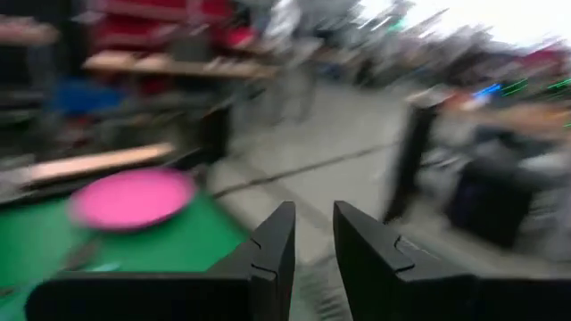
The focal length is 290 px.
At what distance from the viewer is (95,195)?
0.542m

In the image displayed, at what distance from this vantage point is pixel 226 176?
244.1 cm

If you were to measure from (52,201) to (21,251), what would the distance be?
143 mm

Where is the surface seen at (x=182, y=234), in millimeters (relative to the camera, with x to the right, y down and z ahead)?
(-186, 128, 509)

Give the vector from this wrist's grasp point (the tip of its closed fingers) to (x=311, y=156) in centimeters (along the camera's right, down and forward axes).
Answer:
(24.6, -7.4, 292.0)

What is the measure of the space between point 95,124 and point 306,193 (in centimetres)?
178.1

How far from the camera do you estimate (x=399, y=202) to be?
1.657 meters

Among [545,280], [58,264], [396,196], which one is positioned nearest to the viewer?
[545,280]

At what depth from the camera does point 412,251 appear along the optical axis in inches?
2.65

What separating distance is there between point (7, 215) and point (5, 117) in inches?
9.89

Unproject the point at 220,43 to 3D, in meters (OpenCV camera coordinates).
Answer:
(-0.788, -1.405, 3.403)

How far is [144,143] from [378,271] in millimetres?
2621

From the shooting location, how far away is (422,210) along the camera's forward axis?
2285 millimetres

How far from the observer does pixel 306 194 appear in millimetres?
2310

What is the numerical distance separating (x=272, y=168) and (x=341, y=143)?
1160 millimetres

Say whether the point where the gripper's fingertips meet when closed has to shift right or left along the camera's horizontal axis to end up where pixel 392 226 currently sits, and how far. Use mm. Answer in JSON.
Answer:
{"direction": "right", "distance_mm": 605}

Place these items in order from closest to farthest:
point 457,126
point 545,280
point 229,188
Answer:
point 545,280 < point 229,188 < point 457,126

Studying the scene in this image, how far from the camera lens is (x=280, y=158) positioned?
290.3 cm

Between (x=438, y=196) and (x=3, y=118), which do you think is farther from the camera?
(x=438, y=196)

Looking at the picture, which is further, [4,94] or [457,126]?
[457,126]

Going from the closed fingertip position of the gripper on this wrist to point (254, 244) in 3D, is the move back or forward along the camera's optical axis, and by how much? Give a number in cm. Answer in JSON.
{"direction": "back", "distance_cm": 4.0}

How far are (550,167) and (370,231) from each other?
2.496 m

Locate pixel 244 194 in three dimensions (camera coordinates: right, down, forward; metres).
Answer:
(-0.324, 0.253, 2.210)

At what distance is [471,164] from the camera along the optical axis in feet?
6.347

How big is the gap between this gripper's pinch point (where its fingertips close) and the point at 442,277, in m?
0.064

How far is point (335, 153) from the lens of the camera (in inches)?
123.77
